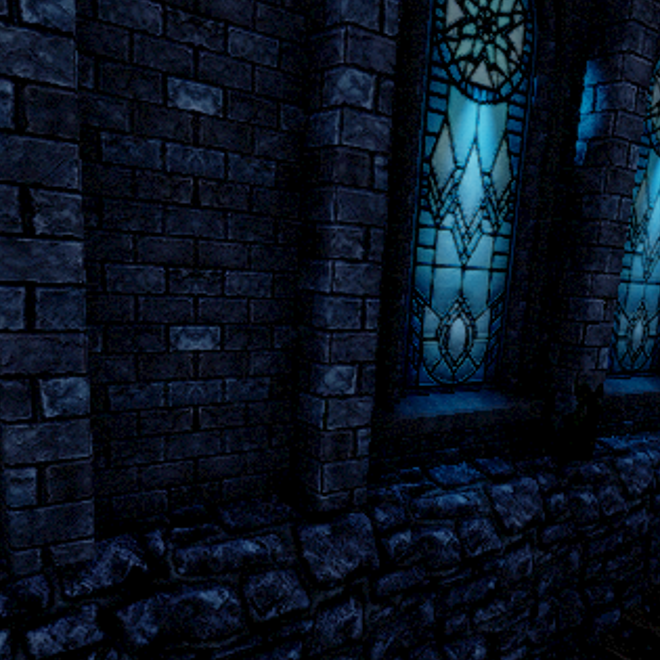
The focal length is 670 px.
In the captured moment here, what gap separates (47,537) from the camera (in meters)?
3.93

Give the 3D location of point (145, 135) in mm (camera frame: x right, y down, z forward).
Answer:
(-1072, -1127, 4449)

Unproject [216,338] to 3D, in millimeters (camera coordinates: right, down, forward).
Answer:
(-756, 92, 4824)

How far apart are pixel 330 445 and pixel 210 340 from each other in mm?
1114

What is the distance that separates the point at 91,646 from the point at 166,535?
831 millimetres

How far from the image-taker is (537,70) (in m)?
6.25

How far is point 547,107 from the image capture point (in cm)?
629

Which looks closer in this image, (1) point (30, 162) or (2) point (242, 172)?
(1) point (30, 162)

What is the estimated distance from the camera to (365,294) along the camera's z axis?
4.92 metres

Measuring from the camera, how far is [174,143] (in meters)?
4.55

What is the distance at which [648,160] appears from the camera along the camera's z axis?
738 centimetres

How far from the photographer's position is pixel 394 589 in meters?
5.19

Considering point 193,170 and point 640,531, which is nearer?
point 193,170

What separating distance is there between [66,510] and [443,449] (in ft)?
11.0

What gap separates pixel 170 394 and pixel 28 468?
42.1 inches

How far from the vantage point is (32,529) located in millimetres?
3887

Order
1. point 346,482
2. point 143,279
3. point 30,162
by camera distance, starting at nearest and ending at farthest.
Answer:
point 30,162
point 143,279
point 346,482

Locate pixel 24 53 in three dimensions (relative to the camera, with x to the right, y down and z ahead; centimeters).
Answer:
(-143, -128, 368)

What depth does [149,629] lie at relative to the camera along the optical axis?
13.9 feet

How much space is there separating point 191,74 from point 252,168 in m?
0.64

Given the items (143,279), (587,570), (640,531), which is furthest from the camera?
(640,531)

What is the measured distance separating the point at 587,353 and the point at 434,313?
5.71ft

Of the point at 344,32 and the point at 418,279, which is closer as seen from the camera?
the point at 344,32
